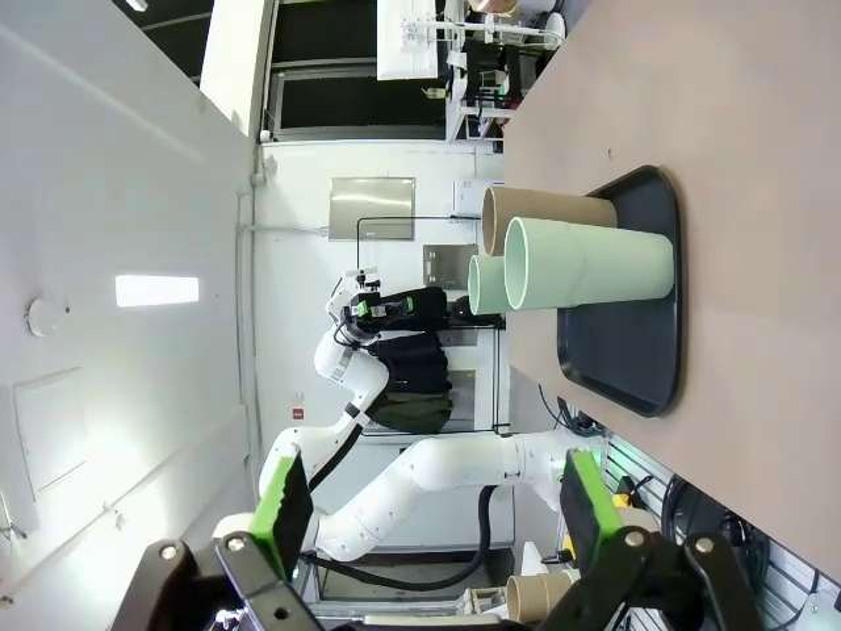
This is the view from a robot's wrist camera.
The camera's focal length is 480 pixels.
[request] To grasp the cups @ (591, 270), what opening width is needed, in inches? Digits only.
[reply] 2.8
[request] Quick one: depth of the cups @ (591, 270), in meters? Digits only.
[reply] 0.402
